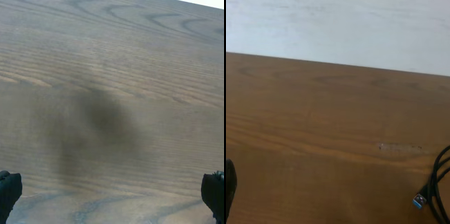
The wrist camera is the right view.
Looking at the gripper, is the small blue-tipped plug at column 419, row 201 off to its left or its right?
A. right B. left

A.

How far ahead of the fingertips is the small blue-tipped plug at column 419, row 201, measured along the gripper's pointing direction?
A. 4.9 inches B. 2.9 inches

A.

